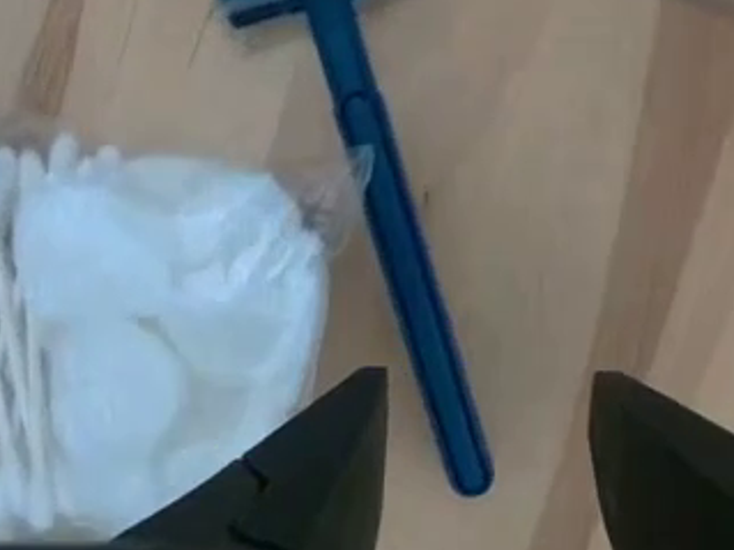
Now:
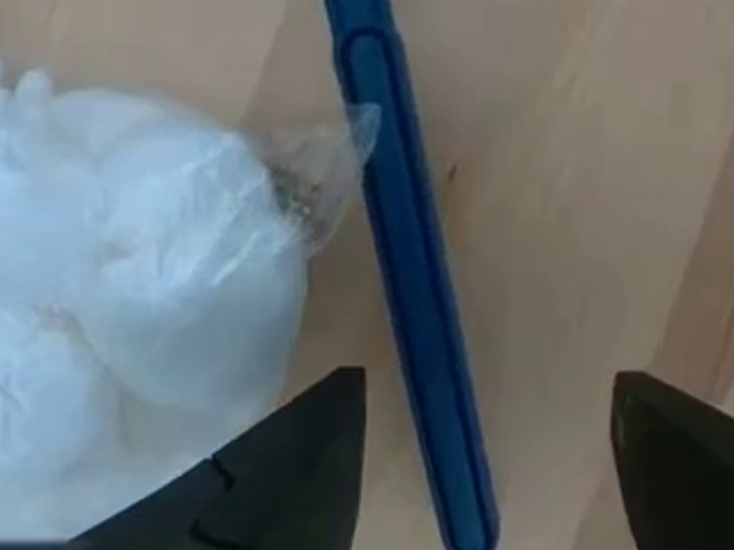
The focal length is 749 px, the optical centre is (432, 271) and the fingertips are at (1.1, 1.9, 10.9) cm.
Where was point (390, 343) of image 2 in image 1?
[393, 322]
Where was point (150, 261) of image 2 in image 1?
[217, 272]
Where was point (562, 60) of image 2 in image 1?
[500, 103]
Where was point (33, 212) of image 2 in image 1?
[124, 246]
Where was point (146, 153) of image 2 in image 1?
[206, 194]
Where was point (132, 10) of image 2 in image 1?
[174, 93]
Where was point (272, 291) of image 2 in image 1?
[306, 286]
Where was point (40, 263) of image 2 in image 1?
[131, 283]
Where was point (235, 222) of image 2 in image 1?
[275, 239]
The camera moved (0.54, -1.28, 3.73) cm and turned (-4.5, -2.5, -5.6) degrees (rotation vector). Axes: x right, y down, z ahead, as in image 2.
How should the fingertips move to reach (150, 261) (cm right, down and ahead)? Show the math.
Match in image 1: (217, 272)
Lens distortion: small
Without the rotation = (217, 272) rotated by (4.5, 2.5, 5.6) degrees = (255, 194)
Disparity in x = 255 - 150 = 105 px
Pixels from centre = 255 - 432 = -177 px
Depth = (focal length * move right - pixels from centre * move ahead) / disparity = (749 * 0.54 - (-177) * 3.73) / 105 = (404.46 - (-660.21)) / 105 = 1064.67 / 105 = 10.1 cm
Right of the camera = (x - centre x) * depth / focal length = (150 - 432) * 10.1 / 749 = -3.8 cm
Down from the camera = (y - centre y) * depth / focal length = (261 - 271) * 10.1 / 749 = -0.1 cm
Offset = (right, down, depth) - fingertips = (-3.8, -0.1, 10.1) - (1.1, 1.9, 10.9) = (-4.9, -2.0, -0.8) cm
Would closing now pinch that exact spot? no
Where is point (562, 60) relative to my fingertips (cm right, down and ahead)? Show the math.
Match in image 1: (500, 103)
Lens distortion: small, but the point shifts too little to triangulate reliably
Estimated depth: about 12.3 cm
Right of the camera = (x - centre x) * depth / focal length = (562 - 432) * 12.3 / 749 = 2.1 cm
Down from the camera = (y - centre y) * depth / focal length = (60 - 271) * 12.3 / 749 = -3.5 cm
Offset = (right, down, depth) - fingertips = (2.1, -3.5, 12.3) - (1.1, 1.9, 10.9) = (1.0, -5.4, 1.4) cm
Would closing now pinch that exact spot? no
